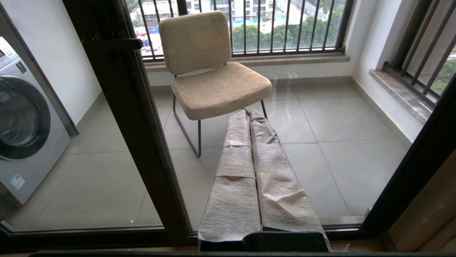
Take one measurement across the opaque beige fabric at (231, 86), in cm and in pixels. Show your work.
Real size ≈ 61.8 cm
Opposite edges: (178, 101), (265, 78)
Apparent size = √((265 − 178)² + (101 − 78)²) = 90 px
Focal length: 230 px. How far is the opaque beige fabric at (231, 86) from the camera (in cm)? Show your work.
Depth = focal length × real size ÷ apparent size = 230 × 61.8 ÷ 90 = 157.9 cm
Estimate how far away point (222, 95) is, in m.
1.521
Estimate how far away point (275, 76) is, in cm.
225.6
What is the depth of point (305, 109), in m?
1.980
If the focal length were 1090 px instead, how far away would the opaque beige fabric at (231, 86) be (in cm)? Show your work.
Depth = focal length × real size ÷ apparent size = 1090 × 61.8 ÷ 90 = 748.5 cm
